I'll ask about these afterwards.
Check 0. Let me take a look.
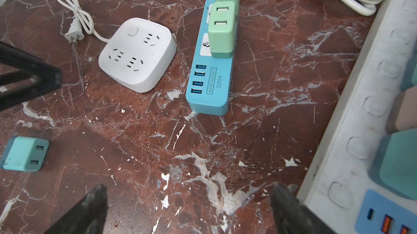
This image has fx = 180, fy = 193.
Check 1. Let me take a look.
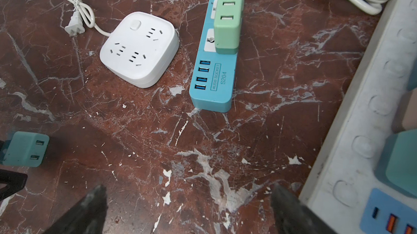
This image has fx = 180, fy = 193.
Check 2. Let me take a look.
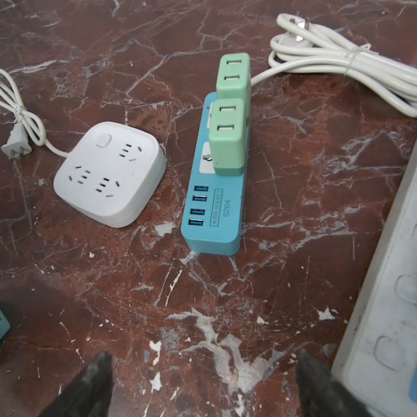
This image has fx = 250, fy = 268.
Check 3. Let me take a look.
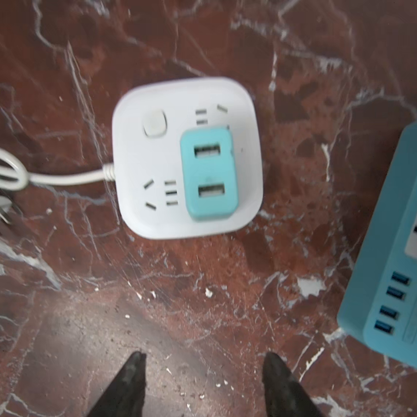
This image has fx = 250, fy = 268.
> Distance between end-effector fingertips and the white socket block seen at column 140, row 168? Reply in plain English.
That's about 11.8cm.
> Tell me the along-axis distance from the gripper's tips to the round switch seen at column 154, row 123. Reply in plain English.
Approx. 11.5cm.
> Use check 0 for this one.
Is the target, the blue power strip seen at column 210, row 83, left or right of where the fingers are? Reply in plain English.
I'd say right.
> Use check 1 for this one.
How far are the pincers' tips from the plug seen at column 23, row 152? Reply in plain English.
My estimate: 24.5cm.
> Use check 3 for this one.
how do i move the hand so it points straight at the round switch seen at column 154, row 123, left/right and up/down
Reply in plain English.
That's 2.9cm to the left and 6.8cm up.
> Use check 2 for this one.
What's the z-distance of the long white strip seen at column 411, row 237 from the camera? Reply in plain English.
Maybe 17.8cm.
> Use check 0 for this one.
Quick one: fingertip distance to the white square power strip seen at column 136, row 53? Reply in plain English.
About 20.2cm.
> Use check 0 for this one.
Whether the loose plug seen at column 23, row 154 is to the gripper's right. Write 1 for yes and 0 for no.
0
